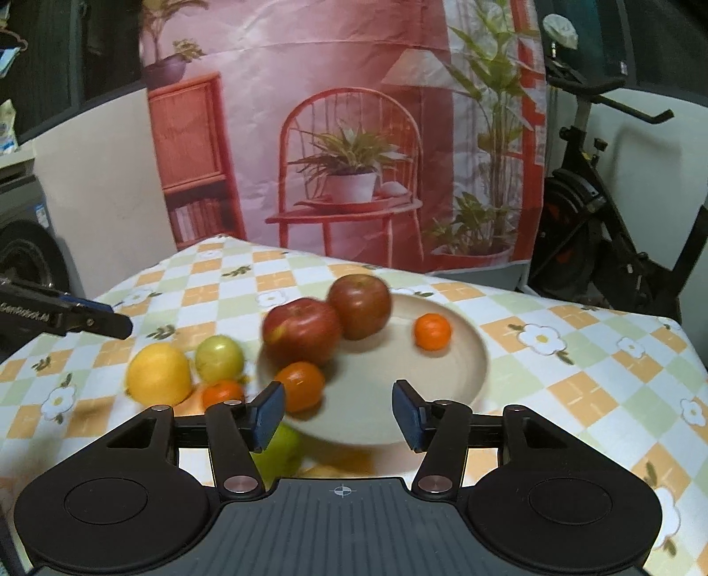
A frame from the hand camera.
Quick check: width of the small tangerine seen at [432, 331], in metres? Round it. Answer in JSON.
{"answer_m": 0.03}

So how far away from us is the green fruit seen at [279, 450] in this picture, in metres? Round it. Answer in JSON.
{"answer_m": 0.18}

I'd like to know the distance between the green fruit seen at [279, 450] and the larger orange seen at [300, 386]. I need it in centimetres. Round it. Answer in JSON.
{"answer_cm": 6}

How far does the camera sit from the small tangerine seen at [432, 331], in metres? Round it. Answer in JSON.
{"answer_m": 0.29}

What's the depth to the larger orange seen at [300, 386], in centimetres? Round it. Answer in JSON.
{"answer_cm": 23}

